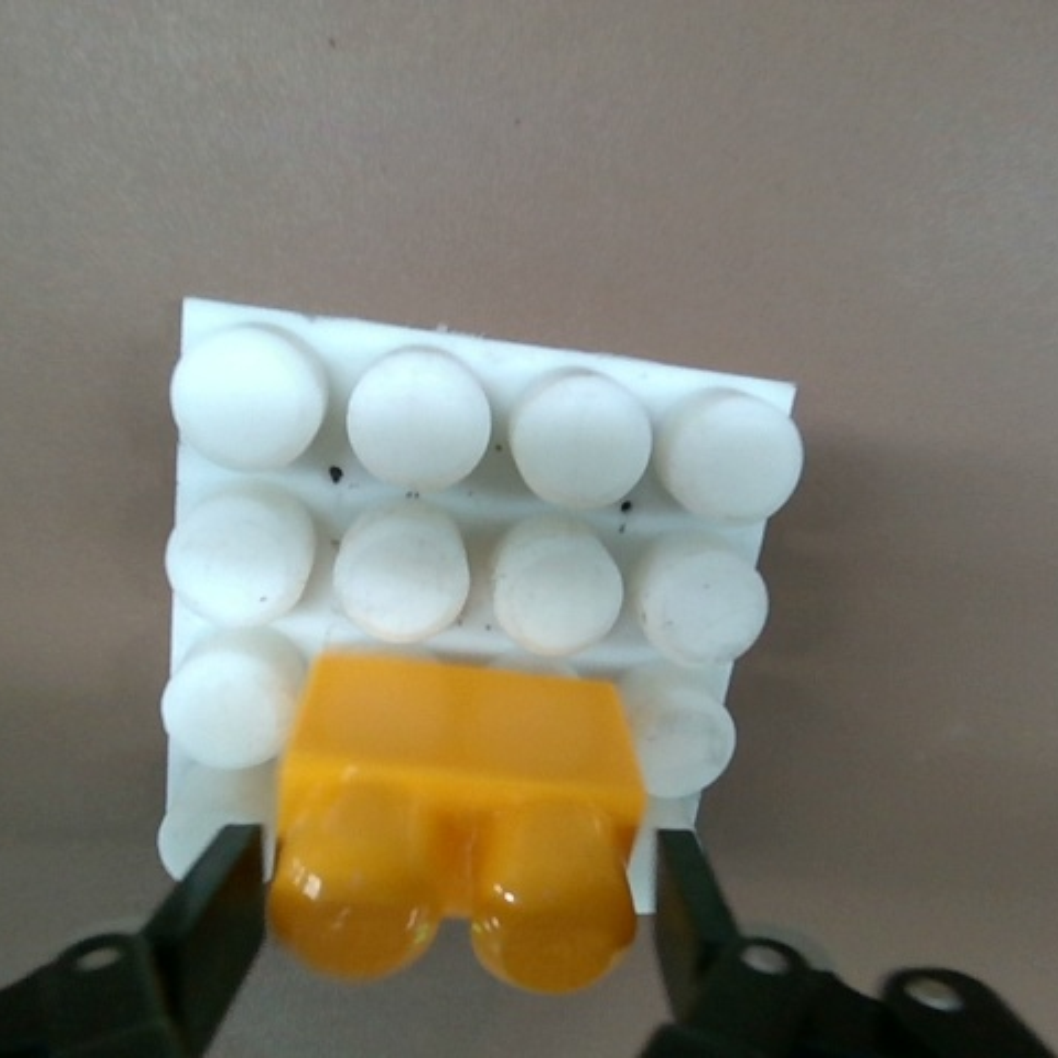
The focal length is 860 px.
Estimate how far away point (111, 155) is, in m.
0.162
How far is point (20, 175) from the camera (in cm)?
16.1
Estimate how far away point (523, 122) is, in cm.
16.8
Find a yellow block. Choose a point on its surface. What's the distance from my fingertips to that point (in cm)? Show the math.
Where the fingertips would meet: at (460, 861), depth ≈ 16.4 cm
Yellow block: at (457, 818), depth ≈ 14.6 cm
Ahead = object depth − fingertip depth = 14.6 − 16.4 = -1.8 cm
Right of the fingertips ≈ 0.1 cm
Down from the fingertips ≈ -1.4 cm
Total distance = √(ahead² + right² + down²) = √((-1.8)² + 0.1² + (-1.4)²) = 2.3 cm
